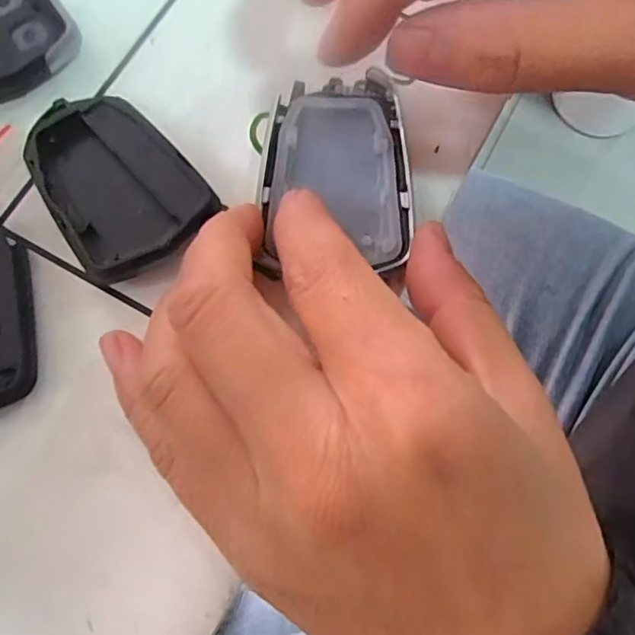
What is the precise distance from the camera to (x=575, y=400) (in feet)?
1.172

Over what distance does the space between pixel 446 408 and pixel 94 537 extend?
9.4 centimetres

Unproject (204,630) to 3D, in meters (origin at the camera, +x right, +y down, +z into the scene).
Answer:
(-0.026, 0.073, 0.135)

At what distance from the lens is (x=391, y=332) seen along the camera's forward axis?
4.14 inches

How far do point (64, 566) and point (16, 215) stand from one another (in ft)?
0.303

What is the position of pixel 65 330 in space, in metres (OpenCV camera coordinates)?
(-0.066, 0.003, 0.150)

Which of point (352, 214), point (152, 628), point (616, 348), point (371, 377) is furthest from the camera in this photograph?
point (616, 348)

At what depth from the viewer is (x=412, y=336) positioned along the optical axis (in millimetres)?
106

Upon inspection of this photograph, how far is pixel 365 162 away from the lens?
0.163 metres

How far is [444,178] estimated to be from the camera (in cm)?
16.9

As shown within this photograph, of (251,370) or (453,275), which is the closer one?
(251,370)

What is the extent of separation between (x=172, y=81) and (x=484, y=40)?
0.093 metres

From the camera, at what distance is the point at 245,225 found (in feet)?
0.450

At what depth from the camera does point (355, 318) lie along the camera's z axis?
0.107m

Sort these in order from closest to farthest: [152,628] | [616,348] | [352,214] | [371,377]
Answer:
[371,377], [152,628], [352,214], [616,348]

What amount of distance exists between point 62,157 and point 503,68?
11.4 centimetres

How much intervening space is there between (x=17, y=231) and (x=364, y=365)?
11.0cm

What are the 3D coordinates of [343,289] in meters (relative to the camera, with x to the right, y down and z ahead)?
(0.005, -0.005, 0.111)

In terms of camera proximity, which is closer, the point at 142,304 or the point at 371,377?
the point at 371,377

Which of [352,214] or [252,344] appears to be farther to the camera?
[352,214]

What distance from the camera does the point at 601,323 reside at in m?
0.369

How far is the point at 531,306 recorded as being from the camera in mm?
389

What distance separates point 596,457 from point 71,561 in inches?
8.92
